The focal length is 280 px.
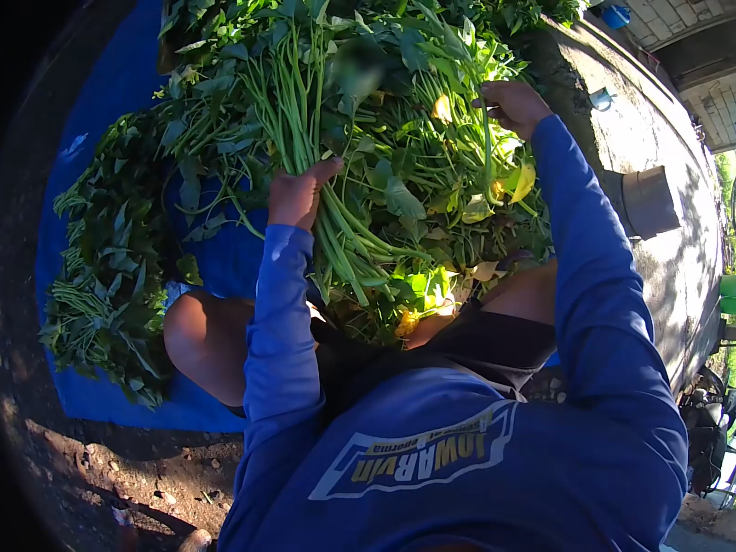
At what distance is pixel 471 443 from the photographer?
0.218 meters

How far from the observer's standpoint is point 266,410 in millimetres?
304

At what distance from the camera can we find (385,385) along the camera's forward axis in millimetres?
345

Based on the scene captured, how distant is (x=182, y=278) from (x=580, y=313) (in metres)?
0.918

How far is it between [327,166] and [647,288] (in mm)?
1198

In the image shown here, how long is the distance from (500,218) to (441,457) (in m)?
0.650

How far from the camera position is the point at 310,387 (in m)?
0.337

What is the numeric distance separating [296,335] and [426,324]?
1.450 ft

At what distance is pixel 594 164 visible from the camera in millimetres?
662

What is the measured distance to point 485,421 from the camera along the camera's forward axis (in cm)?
25.1

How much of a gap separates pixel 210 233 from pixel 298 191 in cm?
53.4

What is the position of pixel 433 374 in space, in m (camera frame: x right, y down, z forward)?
(0.085, 0.132, 0.354)

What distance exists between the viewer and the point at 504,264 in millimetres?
788

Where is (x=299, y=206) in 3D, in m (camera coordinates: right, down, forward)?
(-0.082, -0.080, 0.319)

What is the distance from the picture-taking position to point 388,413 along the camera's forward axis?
0.303 metres

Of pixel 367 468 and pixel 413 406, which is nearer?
pixel 367 468

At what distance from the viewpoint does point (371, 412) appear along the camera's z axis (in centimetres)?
30.5

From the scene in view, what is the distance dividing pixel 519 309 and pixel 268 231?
422 millimetres

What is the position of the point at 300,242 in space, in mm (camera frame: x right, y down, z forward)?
(-81, -40, 328)
